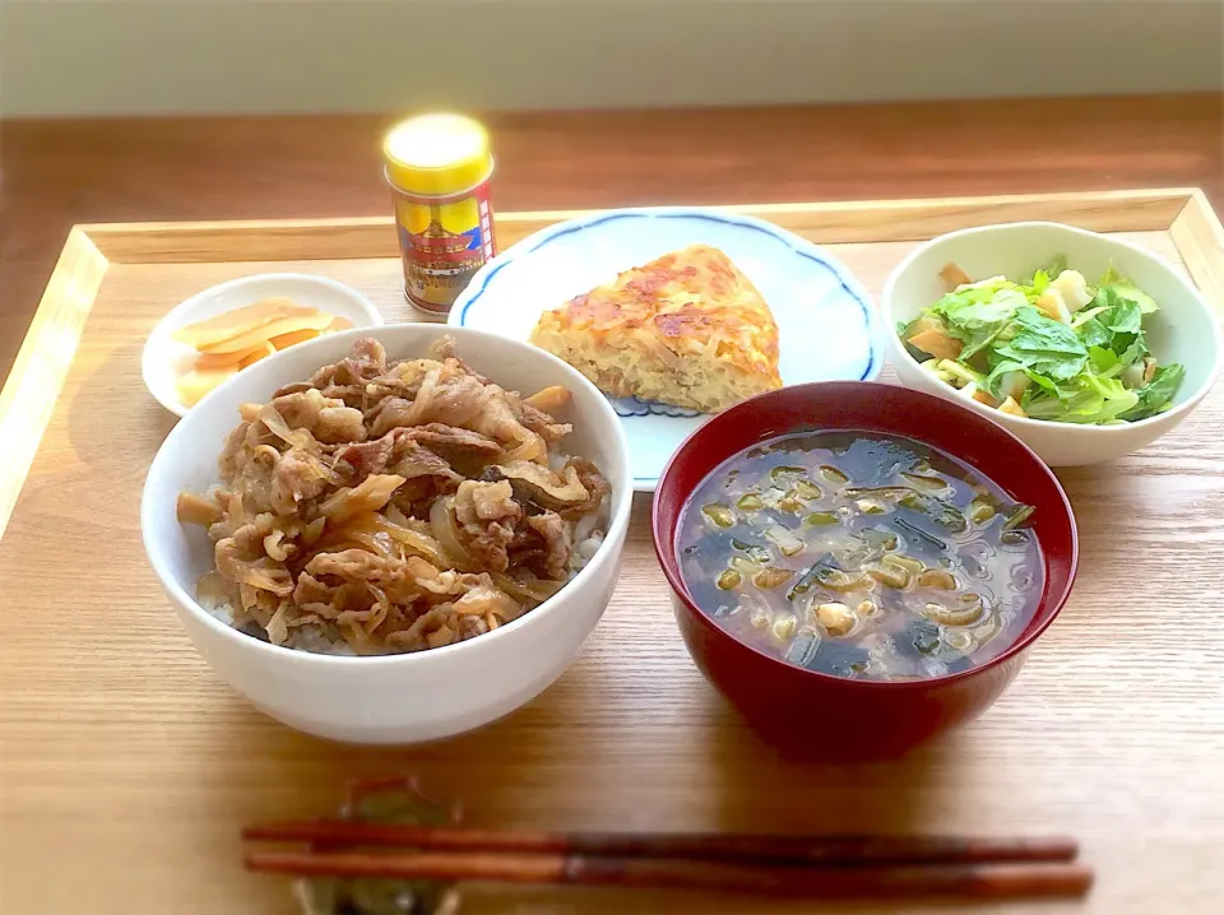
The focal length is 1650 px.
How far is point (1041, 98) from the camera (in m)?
0.889
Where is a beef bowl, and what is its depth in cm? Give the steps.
Location: (393, 530)
Opposite edges: (152, 565), (630, 492)
Size in pixels = sqrt((630 - 152)^2 + (565 - 492)^2) = 484 px
Actual size ≈ 13.9 cm
Distance = focal length * actual size / size in pixels = 1650 * 13.9 / 484 = 47.4 cm
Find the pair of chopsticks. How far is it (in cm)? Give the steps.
Location: (682, 859)
Opposite edges: (249, 853), (1090, 872)
Size in pixels = sqrt((1090 - 249)^2 + (872 - 853)^2) = 841 px
Actual size ≈ 22.4 cm
Distance = focal length * actual size / size in pixels = 1650 * 22.4 / 841 = 43.9 cm
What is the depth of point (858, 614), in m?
0.458
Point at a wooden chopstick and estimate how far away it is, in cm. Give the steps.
Location: (692, 871)
Opposite edges: (246, 864), (1088, 883)
Size in pixels = sqrt((1088 - 246)^2 + (883 - 864)^2) = 842 px
Actual size ≈ 22.2 cm
Distance = focal length * actual size / size in pixels = 1650 * 22.2 / 842 = 43.5 cm
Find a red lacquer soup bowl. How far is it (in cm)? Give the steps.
Location: (833, 696)
Opposite edges: (806, 749), (913, 394)
Size in pixels = sqrt((913 - 806)^2 + (749 - 394)^2) = 371 px
Actual size ≈ 10.2 cm
Distance = focal length * actual size / size in pixels = 1650 * 10.2 / 371 = 45.4 cm
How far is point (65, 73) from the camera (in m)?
0.889
